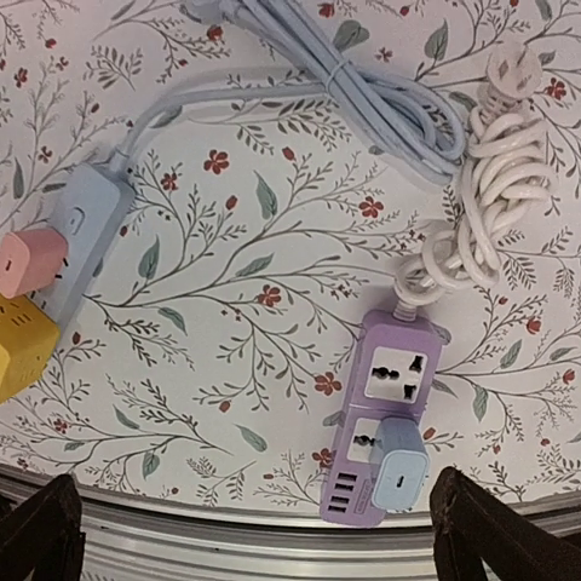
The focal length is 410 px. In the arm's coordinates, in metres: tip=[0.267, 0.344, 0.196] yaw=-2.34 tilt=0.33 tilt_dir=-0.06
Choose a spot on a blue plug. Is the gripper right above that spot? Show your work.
Blue plug: at (401, 456)
Going straight down, the gripper lands at: (314, 317)
Offset right in the picture ≈ 0.056 m
Offset up in the picture ≈ -0.060 m
Picture right, in the arm's axes = (cos(yaw), sin(yaw)) = (cos(-2.34), sin(-2.34)) = (-0.696, -0.718)
Picture up, in the arm's axes = (-sin(yaw), cos(yaw)) = (0.718, -0.696)
Move = offset right × picture right + offset up × picture up = 0.056 × (-0.696, -0.718) + (-0.060) × (0.718, -0.696) = (-0.082, 0.002) m
Goal = tip + move = (0.267, 0.344) + (-0.082, 0.002) = (0.185, 0.346) m
Length of the move = √((-0.082)² + 0.002²) = 0.082 m
Lined up (within 0.02 m)? 0.082 ≥ 0.02, so no
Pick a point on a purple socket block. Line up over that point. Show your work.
Purple socket block: at (347, 490)
Going straight down, the gripper lands at: (314, 317)
Offset right in the picture ≈ 0.030 m
Offset up in the picture ≈ -0.119 m
Picture right, in the arm's axes = (cos(yaw), sin(yaw)) = (cos(-2.34), sin(-2.34)) = (-0.696, -0.718)
Picture up, in the arm's axes = (-sin(yaw), cos(yaw)) = (0.718, -0.696)
Move = offset right × picture right + offset up × picture up = 0.030 × (-0.696, -0.718) + (-0.119) × (0.718, -0.696) = (-0.106, 0.061) m
Goal = tip + move = (0.267, 0.344) + (-0.106, 0.061) = (0.161, 0.405) m
Length of the move = √((-0.106)² + 0.061²) = 0.122 m
Lined up already (within 0.02 m)? 0.122 ≥ 0.02, so no
